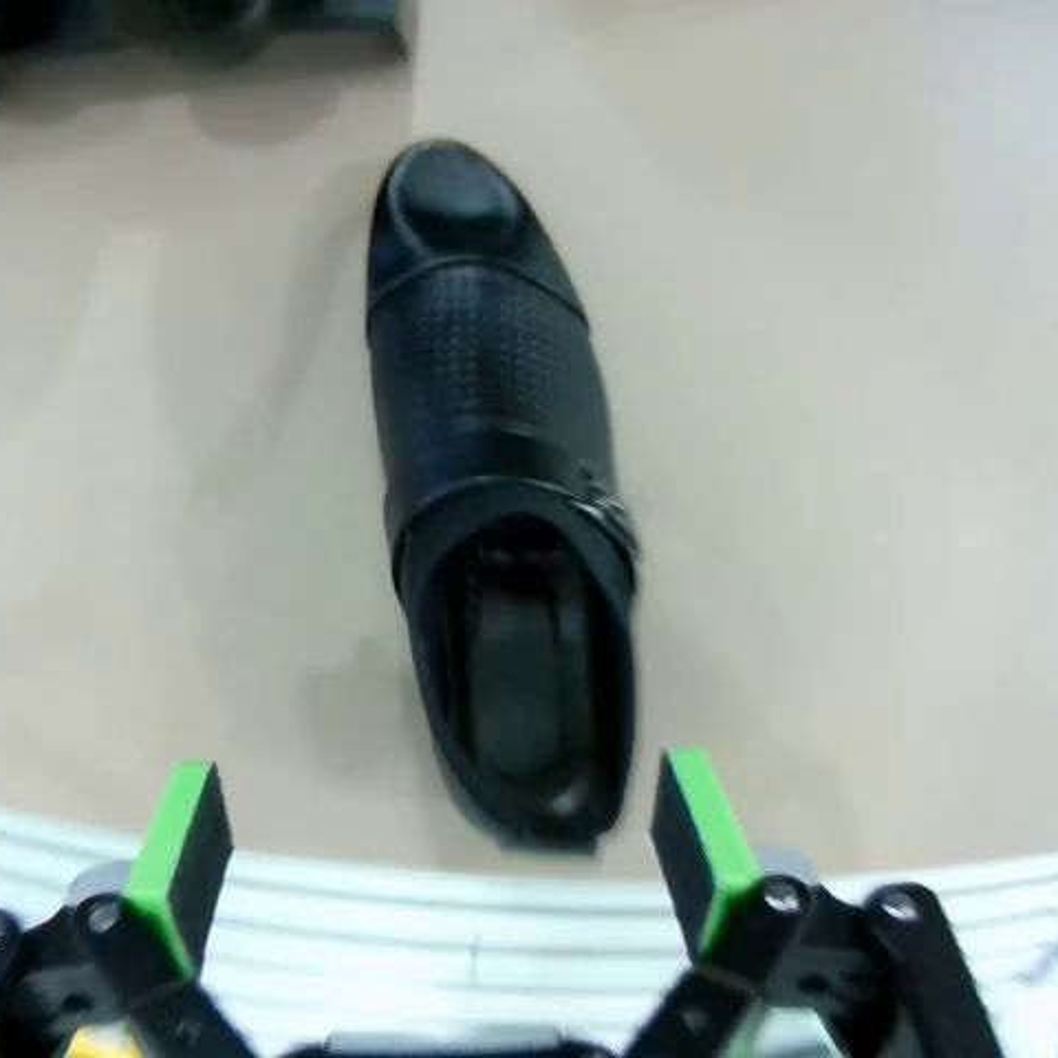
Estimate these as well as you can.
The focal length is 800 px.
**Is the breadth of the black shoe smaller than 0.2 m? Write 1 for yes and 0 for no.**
1

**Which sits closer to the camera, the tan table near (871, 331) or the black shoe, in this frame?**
black shoe

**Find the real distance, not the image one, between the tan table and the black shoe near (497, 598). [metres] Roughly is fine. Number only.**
0.22

